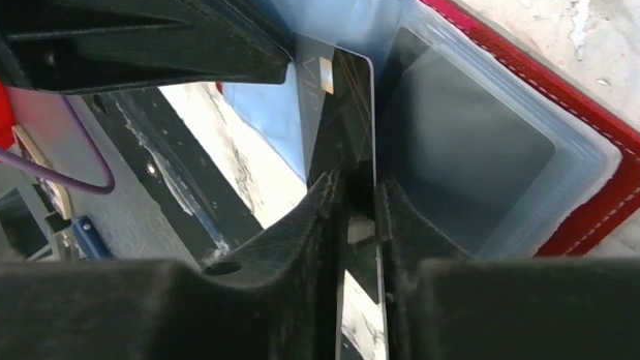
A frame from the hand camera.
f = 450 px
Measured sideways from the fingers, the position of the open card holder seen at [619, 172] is 6.3 cm right.
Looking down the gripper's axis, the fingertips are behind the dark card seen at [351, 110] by 1.4 cm.
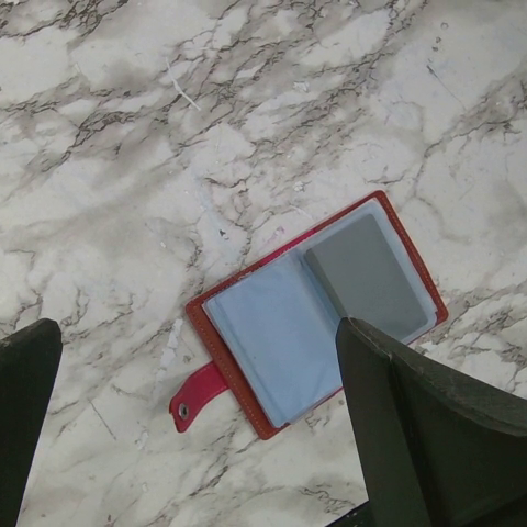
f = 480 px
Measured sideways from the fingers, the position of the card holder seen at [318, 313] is 7.0 cm right.
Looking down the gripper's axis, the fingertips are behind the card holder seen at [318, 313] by 9.7 cm.
